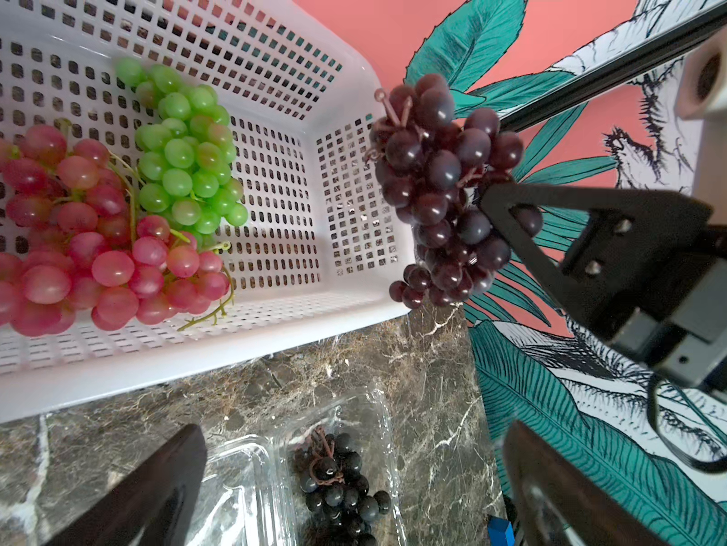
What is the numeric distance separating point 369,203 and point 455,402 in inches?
15.10

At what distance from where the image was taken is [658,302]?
0.119 m

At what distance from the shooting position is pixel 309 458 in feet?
1.027

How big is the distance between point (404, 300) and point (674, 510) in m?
0.656

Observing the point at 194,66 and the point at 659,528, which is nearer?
the point at 194,66

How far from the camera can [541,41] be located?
0.452m

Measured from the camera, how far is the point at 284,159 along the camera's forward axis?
34.8cm

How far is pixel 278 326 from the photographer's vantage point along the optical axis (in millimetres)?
199

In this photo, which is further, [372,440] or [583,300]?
[372,440]

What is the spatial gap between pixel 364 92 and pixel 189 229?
0.752ft

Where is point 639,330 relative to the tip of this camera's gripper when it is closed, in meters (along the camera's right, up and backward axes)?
(0.106, 0.028, -0.021)

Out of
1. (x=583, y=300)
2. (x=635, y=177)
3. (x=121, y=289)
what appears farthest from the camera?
(x=635, y=177)

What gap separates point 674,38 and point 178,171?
70.8cm

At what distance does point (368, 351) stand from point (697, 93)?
1.140 ft

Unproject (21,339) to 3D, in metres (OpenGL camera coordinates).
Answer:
(-0.170, -0.031, -0.145)

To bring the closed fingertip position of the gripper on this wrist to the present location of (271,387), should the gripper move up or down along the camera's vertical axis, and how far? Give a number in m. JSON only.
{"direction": "down", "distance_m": 0.055}

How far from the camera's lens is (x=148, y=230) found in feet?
0.612

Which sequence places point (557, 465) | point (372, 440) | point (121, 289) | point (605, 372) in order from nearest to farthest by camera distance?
point (557, 465) < point (121, 289) < point (372, 440) < point (605, 372)

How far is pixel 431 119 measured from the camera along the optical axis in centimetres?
14.8

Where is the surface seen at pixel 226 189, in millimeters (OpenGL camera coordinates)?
(-108, 62, -234)

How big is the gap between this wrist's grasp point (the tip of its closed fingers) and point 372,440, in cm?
32.0

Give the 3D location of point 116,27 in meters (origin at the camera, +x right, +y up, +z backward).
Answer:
(-0.188, 0.175, -0.220)

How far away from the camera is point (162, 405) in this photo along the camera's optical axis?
0.225 m

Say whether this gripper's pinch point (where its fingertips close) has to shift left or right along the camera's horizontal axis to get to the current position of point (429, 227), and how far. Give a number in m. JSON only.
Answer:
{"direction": "right", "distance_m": 0.038}

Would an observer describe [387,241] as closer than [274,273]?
No

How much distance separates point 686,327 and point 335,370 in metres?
0.300

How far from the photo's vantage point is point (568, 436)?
61.1cm
